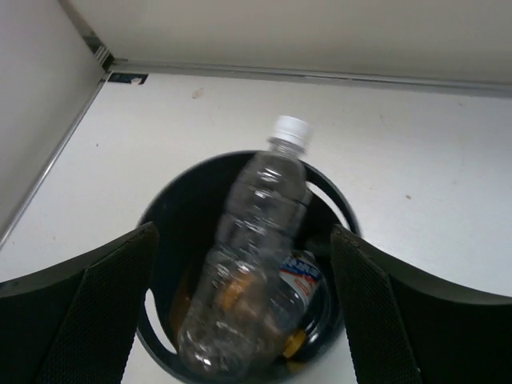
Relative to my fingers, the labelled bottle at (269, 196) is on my right.
